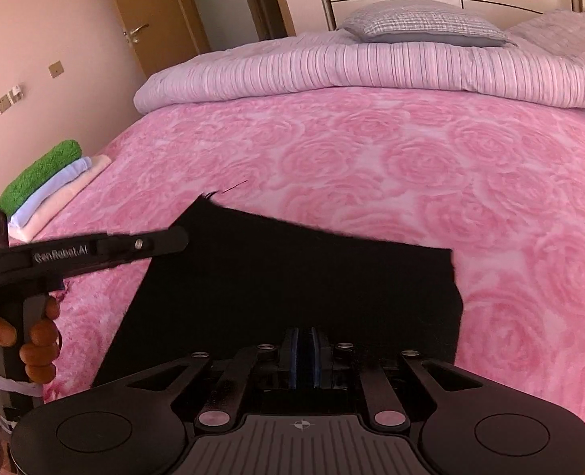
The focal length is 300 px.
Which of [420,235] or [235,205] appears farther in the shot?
[235,205]

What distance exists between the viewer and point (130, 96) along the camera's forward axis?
170.7 centimetres

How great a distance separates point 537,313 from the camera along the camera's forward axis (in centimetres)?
17.8

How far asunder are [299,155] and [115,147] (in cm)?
70.5

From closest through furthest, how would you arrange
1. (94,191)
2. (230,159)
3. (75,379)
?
(75,379) < (230,159) < (94,191)

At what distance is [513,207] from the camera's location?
0.905 feet

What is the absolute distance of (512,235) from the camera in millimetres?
248

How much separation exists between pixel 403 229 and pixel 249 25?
360.4cm

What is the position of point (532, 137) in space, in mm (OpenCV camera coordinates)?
(409, -184, 368)

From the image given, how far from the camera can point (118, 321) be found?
278 millimetres

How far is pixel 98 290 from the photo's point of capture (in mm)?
326

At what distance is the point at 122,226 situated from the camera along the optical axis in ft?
1.437

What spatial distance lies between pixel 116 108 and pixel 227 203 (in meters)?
1.853

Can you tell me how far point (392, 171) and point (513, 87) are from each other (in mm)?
422

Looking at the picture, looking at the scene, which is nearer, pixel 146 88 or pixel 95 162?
pixel 95 162

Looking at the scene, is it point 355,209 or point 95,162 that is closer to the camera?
point 355,209

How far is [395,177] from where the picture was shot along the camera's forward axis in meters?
0.363

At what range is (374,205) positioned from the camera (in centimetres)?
33.3

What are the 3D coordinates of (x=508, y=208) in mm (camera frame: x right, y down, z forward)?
(248, -39, 278)

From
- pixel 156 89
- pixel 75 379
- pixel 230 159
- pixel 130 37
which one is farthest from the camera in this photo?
pixel 130 37

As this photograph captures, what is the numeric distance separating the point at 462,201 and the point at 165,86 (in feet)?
3.289

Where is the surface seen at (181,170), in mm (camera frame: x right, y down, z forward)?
(-210, -129, 533)

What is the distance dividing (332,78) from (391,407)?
717 mm
